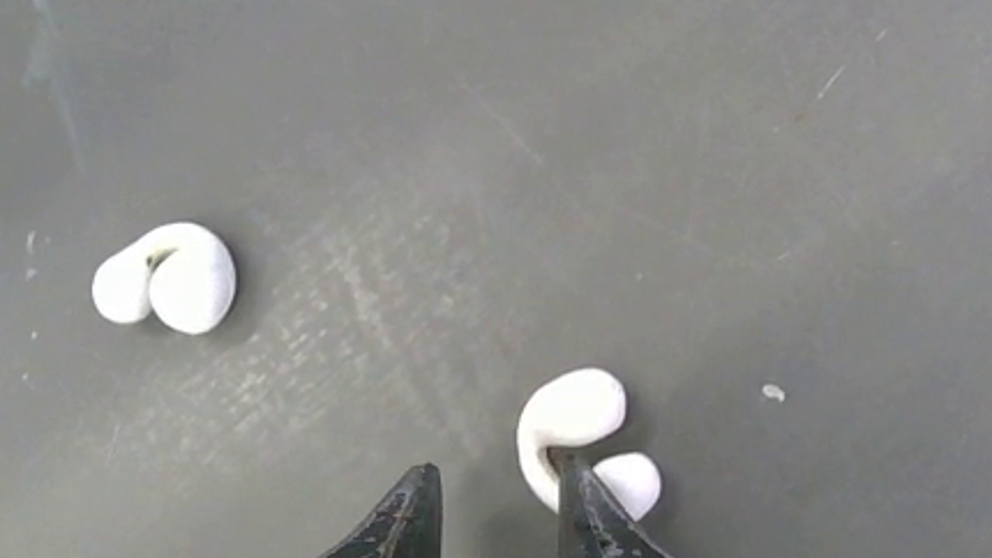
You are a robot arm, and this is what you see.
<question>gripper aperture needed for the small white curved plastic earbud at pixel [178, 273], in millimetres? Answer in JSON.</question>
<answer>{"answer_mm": 27}</answer>
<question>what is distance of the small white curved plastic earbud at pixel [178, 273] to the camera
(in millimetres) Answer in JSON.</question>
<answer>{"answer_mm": 173}</answer>
